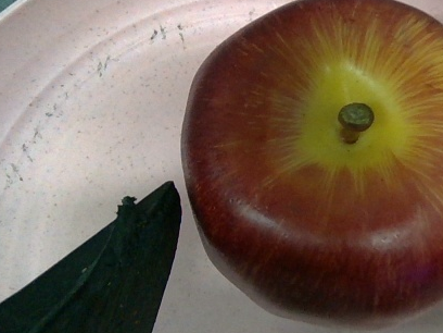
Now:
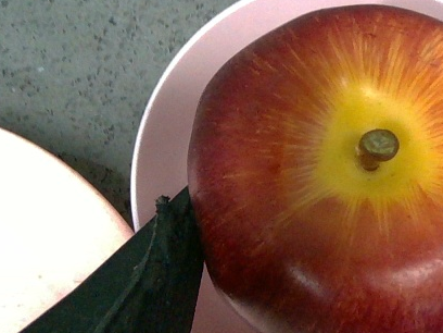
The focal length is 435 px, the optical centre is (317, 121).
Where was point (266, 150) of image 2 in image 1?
moved
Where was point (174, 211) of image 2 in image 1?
on the gripper
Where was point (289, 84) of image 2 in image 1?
moved
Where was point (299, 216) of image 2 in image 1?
moved
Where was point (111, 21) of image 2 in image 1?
out of view
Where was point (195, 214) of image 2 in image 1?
on the gripper
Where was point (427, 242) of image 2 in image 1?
moved
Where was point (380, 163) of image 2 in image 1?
moved
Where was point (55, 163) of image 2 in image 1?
out of view
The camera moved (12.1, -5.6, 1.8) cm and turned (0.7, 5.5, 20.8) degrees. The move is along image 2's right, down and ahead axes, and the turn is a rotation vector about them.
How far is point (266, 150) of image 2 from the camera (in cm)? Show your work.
In image 1: it moved, so can't triangulate
Estimated depth ≈ 7.7 cm
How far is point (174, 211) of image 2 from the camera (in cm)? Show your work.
In image 1: it moves with the camera, so can't triangulate
Estimated depth ≈ 8.5 cm
